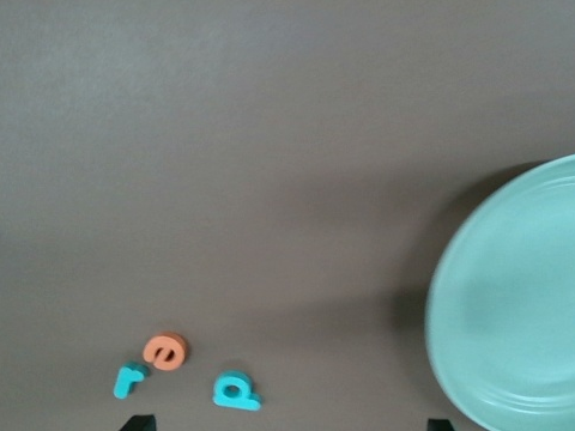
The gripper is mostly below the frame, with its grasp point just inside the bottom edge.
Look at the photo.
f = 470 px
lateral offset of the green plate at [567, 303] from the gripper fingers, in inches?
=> 6.8 in to the right
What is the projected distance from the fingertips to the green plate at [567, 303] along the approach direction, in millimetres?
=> Roughly 146 mm
